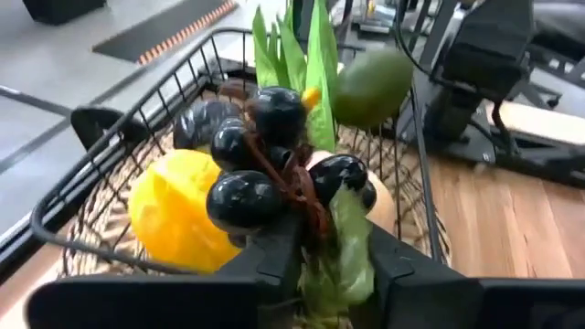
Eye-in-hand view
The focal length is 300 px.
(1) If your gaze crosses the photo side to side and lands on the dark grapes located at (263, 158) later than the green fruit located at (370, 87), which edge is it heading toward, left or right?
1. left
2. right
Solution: 1.
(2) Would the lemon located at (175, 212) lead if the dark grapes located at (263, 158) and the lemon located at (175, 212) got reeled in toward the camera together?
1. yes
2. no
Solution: 2.
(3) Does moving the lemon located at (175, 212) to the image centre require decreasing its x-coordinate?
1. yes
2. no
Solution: 2.
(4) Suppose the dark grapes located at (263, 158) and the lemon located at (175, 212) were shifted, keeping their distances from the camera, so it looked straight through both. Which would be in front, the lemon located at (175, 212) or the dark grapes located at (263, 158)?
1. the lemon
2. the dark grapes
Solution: 2.
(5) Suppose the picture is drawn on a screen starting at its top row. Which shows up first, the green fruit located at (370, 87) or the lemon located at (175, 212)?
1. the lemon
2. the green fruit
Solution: 2.
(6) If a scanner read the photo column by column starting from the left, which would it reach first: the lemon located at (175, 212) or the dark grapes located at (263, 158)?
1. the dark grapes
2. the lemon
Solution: 2.
